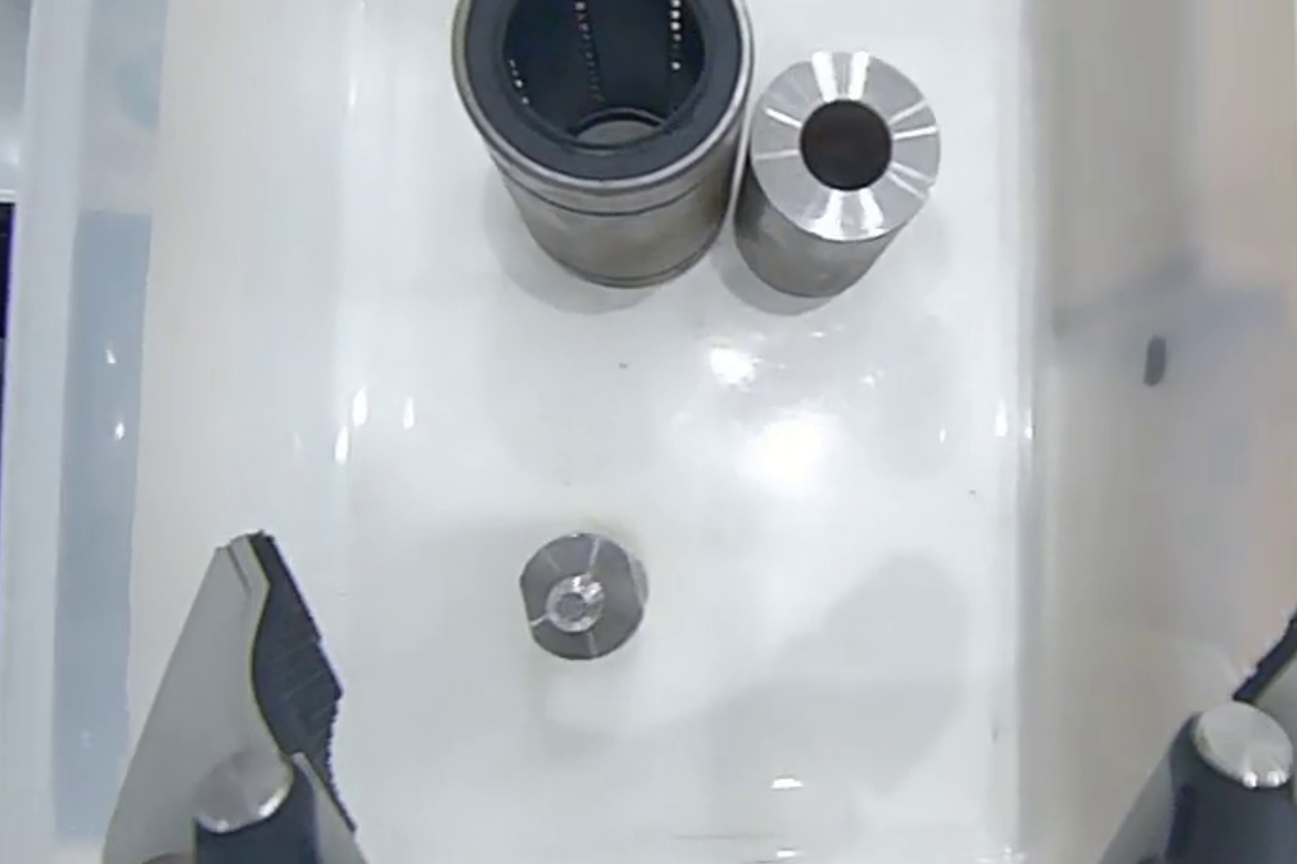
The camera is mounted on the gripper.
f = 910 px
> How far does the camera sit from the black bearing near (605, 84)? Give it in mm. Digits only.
191
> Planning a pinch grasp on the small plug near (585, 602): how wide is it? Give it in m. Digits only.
0.023
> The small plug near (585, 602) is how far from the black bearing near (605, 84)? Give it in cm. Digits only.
10.9
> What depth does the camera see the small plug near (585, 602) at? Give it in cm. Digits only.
17.0
